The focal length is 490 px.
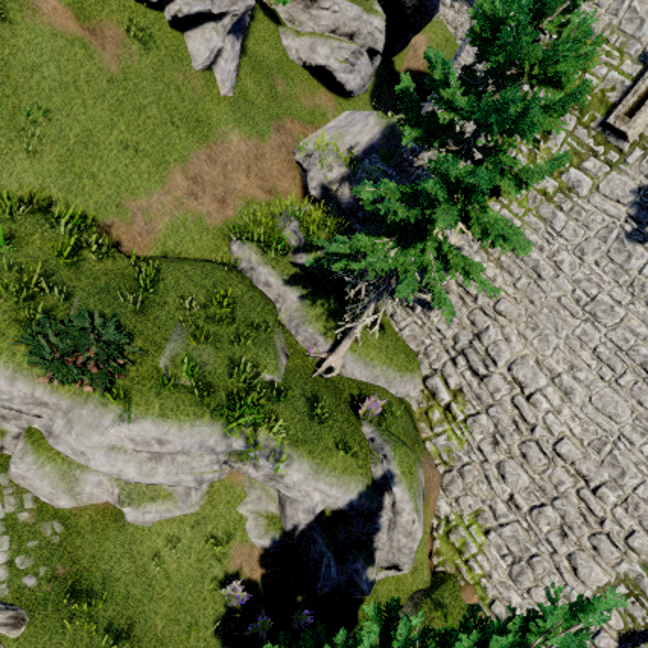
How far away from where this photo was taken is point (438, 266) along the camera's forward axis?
36.2ft

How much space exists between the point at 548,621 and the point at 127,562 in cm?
789

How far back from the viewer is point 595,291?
12130 mm

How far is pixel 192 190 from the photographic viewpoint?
15.3 m

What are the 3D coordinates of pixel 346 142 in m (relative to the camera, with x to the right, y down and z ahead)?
(0.72, -6.21, 18.08)

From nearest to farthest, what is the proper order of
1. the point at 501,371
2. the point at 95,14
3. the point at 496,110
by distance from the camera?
1. the point at 496,110
2. the point at 501,371
3. the point at 95,14

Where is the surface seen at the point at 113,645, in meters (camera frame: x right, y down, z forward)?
(-3.88, 5.93, 8.11)

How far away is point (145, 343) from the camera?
10.6 metres

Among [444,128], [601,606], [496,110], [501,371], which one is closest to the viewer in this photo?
[601,606]

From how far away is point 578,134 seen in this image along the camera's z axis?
12.8m

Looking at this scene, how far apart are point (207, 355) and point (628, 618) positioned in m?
11.6

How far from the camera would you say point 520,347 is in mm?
13102

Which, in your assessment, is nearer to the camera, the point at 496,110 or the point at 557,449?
the point at 496,110

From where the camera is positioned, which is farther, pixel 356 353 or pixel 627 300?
pixel 356 353

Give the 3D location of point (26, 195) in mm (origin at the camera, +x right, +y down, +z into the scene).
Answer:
(-7371, -3093, 12209)

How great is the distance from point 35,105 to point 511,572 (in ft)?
55.5

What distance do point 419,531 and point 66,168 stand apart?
41.3 ft

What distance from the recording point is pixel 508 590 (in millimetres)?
12178

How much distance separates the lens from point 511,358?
13031 millimetres

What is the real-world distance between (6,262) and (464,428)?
12.0m

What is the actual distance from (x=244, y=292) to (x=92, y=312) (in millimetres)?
4257

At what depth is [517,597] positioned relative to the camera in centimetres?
1205
